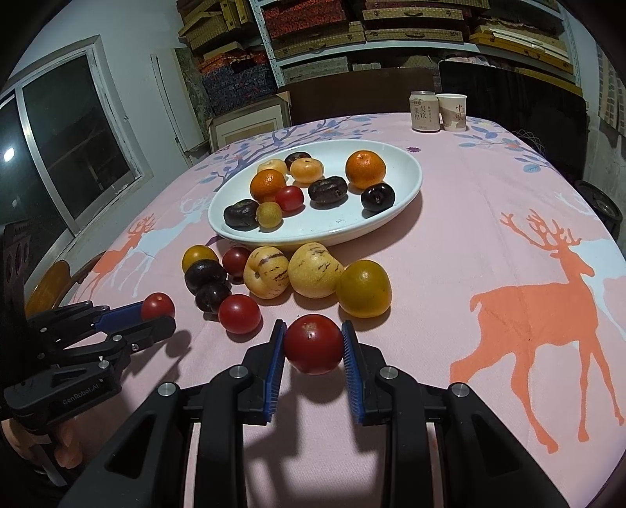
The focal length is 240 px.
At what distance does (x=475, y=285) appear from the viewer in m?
0.152

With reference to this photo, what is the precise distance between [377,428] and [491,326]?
9.9 cm

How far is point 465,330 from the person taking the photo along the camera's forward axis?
0.132m

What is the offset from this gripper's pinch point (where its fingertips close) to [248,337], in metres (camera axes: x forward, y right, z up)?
(0.041, -0.051, -0.017)

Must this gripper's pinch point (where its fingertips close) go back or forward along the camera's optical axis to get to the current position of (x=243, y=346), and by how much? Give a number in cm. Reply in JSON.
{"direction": "forward", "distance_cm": 3.6}

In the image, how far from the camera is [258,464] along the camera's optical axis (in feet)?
0.334

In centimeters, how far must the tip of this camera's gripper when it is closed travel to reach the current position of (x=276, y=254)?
7.3

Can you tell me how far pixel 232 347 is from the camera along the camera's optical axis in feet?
0.549

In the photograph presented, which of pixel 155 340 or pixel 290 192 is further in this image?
pixel 290 192

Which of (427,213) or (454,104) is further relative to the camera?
(454,104)

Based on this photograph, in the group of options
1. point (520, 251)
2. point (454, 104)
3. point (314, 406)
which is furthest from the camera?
point (454, 104)

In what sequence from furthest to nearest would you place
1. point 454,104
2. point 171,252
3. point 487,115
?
1. point 487,115
2. point 454,104
3. point 171,252

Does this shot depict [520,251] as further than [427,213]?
No

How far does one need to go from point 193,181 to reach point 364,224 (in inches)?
18.31

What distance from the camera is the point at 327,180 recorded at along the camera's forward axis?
0.251 meters

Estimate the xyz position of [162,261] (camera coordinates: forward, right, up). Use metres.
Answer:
(0.278, -0.204, 0.007)

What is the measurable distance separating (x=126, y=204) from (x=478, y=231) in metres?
1.524

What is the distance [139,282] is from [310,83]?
4.429 feet

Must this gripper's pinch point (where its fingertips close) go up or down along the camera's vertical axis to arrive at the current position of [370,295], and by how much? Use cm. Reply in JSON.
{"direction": "up", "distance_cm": 1.9}

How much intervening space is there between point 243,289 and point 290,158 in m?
0.225

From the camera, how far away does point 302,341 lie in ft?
0.336

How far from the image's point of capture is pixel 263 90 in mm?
1229

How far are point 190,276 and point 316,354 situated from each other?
143 millimetres

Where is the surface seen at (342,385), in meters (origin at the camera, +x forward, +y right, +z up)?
(0.131, 0.016, -0.071)

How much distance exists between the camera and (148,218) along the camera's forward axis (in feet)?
1.274

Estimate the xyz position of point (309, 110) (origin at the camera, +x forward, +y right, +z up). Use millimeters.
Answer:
(1176, -30, 900)

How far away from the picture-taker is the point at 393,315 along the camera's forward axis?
15.6 centimetres
